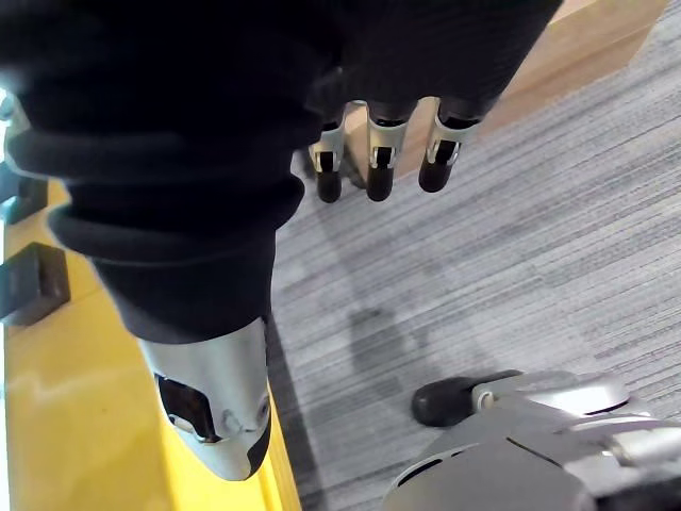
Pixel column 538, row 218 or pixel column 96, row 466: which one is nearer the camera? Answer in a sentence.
The nearer one is pixel column 96, row 466.

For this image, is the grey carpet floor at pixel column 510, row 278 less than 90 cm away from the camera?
Yes

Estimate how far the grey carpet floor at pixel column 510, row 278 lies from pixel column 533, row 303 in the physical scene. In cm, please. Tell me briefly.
Around 5.5 cm, point to point.

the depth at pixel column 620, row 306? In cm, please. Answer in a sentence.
Its depth is about 50.4 cm.

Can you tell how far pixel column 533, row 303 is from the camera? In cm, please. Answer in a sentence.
I'd estimate 54.2 cm.

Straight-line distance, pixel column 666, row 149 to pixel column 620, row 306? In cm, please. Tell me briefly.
Roughly 28.3 cm in a straight line.

